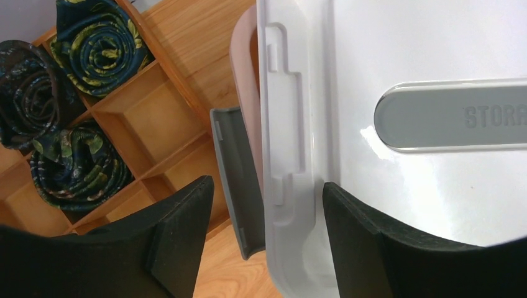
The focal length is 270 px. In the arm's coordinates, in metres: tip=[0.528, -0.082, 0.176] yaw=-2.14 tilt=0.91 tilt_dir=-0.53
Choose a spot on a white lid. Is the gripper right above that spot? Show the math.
White lid: at (346, 48)
Going straight down, the gripper lands at: (266, 185)
Offset right in the picture ≈ 0.042 m
Offset up in the picture ≈ 0.075 m
Picture right, in the arm's axes = (cos(yaw), sin(yaw)) = (cos(-2.14), sin(-2.14)) = (-0.539, -0.842)
Picture up, in the arm's axes = (-sin(yaw), cos(yaw)) = (0.842, -0.539)
Move = offset right * picture right + offset up * picture up = 0.042 * (-0.539, -0.842) + 0.075 * (0.842, -0.539) = (0.041, -0.076) m
New position = tip + move = (0.528, -0.082) + (0.041, -0.076) = (0.569, -0.158) m
Length of the move = sqrt(0.041^2 + (-0.076)^2) = 0.086 m
Lined up (within 0.02 m)? 0.086 >= 0.02, so no
